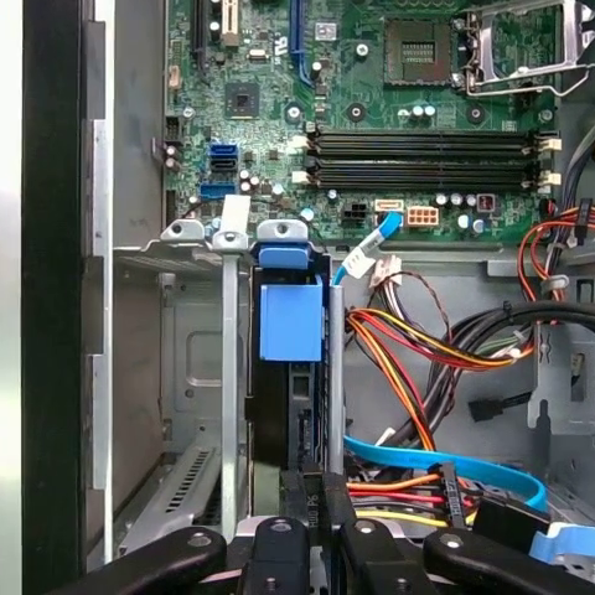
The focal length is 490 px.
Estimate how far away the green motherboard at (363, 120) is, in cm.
30.7
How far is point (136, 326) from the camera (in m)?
0.267
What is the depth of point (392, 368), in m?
0.251
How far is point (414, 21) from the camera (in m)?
0.306
